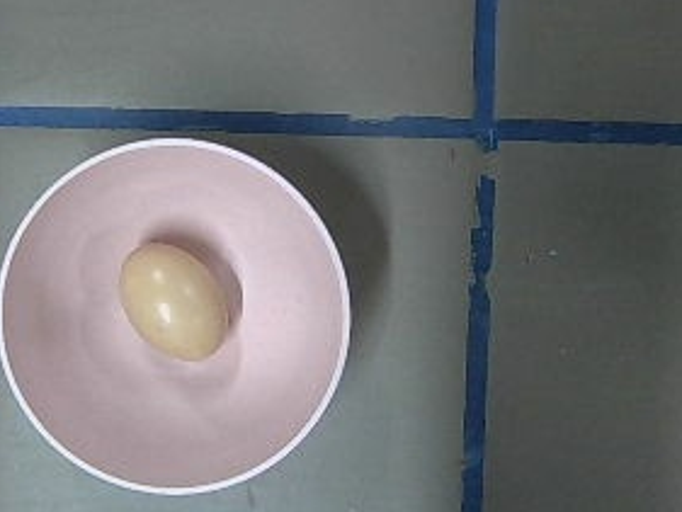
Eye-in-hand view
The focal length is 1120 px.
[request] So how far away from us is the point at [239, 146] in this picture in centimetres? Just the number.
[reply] 53.1
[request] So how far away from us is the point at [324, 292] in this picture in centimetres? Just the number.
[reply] 49.4
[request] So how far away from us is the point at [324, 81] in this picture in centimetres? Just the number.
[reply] 52.6
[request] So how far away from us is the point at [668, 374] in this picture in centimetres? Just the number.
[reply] 53.9
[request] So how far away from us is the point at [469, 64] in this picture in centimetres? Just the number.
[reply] 52.4
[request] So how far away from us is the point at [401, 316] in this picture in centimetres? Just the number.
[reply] 53.8
